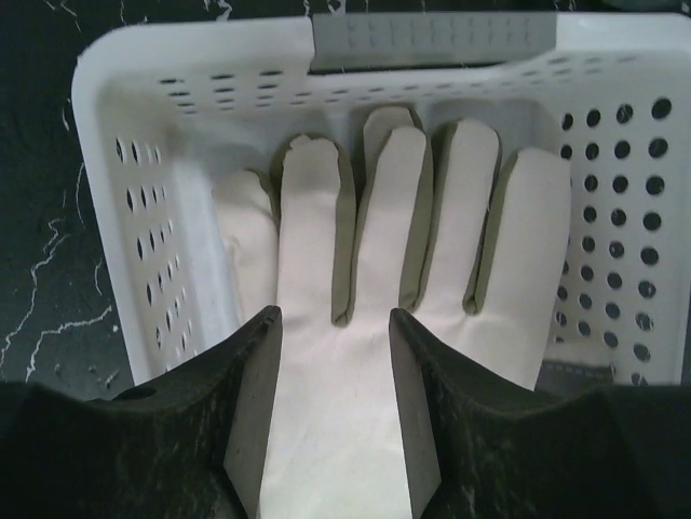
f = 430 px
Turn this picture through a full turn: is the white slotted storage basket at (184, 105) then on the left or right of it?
Left.
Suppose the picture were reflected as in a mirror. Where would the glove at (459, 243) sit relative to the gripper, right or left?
Left.
